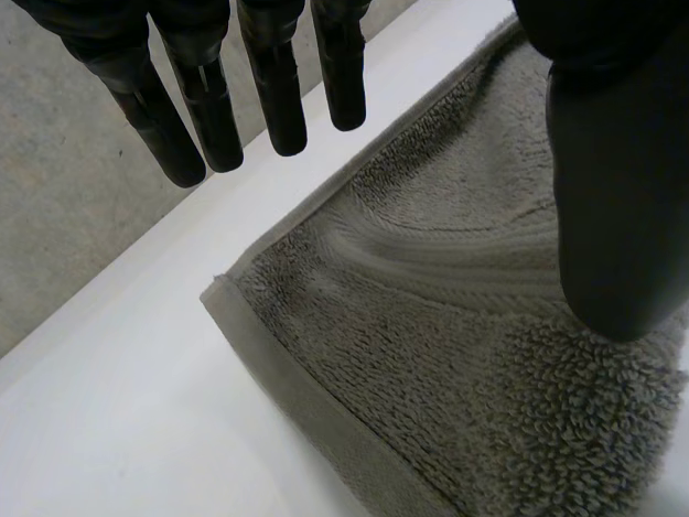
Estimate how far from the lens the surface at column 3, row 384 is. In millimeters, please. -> 480 mm from the camera.
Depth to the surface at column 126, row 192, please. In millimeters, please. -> Approximately 595 mm.
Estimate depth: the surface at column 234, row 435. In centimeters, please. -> The surface at column 234, row 435 sits about 20.4 cm away.
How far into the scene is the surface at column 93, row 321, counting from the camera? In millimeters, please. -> Around 466 mm.
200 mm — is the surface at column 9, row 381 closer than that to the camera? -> No.
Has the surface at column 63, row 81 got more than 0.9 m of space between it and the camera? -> No.
